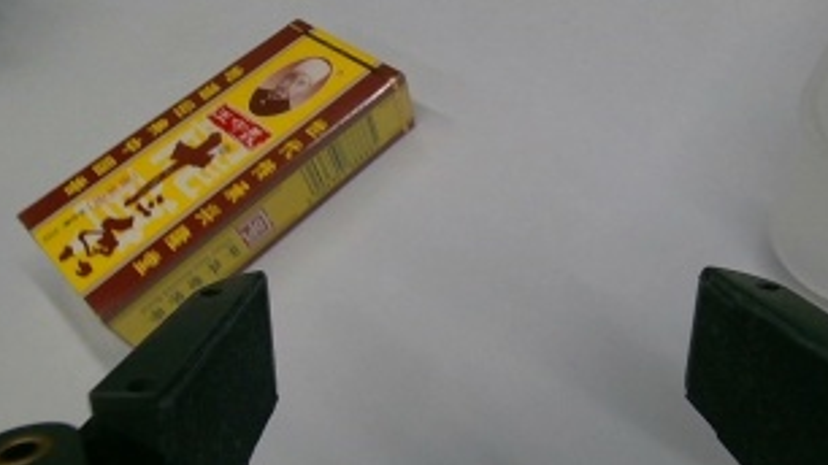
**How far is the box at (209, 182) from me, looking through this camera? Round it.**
approximately 0.18 metres

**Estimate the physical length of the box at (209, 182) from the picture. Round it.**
approximately 0.12 metres

